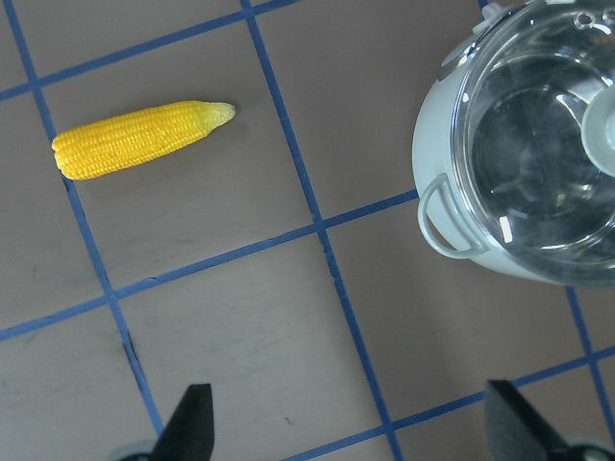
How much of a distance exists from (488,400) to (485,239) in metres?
0.229

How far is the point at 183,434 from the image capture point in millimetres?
115

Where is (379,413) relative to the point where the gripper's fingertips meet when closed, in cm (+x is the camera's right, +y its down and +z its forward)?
(6.3, 14.6, 33.3)

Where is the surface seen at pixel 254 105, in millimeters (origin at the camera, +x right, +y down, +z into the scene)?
(-62, -133, 475)

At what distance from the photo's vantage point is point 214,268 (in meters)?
0.482

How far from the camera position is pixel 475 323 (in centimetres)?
49.0

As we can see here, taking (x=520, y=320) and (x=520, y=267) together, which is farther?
(x=520, y=320)

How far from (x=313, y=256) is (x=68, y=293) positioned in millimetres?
268

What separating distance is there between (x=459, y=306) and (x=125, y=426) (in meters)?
0.391

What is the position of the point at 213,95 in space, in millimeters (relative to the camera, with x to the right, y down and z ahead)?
(-105, -143, 474)

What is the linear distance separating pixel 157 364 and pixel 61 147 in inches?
9.67

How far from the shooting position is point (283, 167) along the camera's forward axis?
0.479 meters

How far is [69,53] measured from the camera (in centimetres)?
46.9

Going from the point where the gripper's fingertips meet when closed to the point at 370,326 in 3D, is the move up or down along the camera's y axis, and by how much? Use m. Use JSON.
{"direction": "down", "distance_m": 0.047}

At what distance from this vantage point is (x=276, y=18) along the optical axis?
471 mm

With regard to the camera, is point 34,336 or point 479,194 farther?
point 34,336

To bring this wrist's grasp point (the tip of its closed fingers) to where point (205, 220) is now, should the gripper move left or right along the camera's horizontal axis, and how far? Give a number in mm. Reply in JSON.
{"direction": "left", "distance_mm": 127}

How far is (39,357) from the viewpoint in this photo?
1.586ft

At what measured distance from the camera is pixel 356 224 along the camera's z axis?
1.583ft

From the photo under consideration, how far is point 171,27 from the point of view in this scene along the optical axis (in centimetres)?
47.0

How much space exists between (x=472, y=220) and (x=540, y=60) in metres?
0.175

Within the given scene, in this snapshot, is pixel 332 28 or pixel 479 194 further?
pixel 332 28

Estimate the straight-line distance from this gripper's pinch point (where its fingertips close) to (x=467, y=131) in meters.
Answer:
0.259

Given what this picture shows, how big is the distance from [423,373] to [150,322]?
30.5 centimetres

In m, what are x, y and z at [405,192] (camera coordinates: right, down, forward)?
(0.102, -0.040, 0.482)
